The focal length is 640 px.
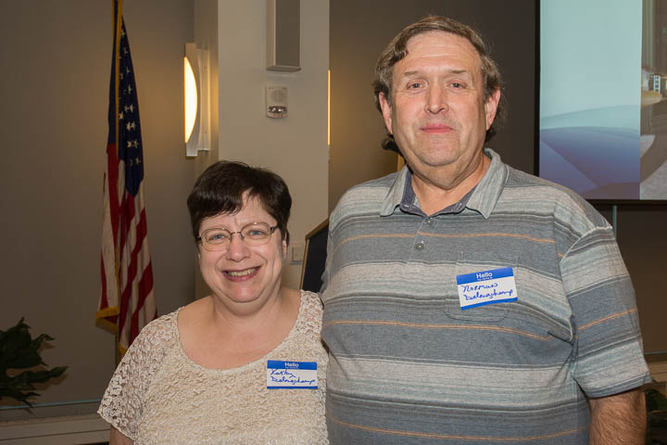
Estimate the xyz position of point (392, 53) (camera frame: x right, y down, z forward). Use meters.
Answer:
(0.15, -0.44, 1.66)

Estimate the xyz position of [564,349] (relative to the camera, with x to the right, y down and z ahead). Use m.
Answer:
(0.50, 0.27, 1.38)

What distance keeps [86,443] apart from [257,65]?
9.12ft

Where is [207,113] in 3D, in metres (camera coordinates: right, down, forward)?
(-0.81, -0.70, 4.10)

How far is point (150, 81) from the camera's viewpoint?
4.49 m

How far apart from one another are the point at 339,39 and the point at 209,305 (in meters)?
3.27

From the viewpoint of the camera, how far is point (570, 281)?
1347mm

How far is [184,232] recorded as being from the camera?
182 inches

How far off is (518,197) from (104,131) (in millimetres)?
3604

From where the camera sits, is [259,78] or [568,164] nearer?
[259,78]

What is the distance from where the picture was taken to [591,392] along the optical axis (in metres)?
1.36

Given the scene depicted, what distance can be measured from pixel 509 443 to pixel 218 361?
85cm

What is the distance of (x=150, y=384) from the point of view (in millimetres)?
1849

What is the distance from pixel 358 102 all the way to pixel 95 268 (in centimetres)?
226

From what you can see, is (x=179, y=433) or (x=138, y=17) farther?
(x=138, y=17)

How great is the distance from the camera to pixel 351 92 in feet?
16.0

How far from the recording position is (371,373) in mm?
1485

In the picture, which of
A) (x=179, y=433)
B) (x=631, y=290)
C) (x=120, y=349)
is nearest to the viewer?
(x=631, y=290)

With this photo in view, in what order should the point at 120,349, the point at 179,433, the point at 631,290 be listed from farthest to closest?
the point at 120,349, the point at 179,433, the point at 631,290

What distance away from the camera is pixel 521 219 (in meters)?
1.42

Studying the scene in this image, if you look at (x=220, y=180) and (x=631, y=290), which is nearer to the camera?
(x=631, y=290)

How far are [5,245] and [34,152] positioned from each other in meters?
0.64

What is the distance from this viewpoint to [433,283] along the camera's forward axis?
1446 mm
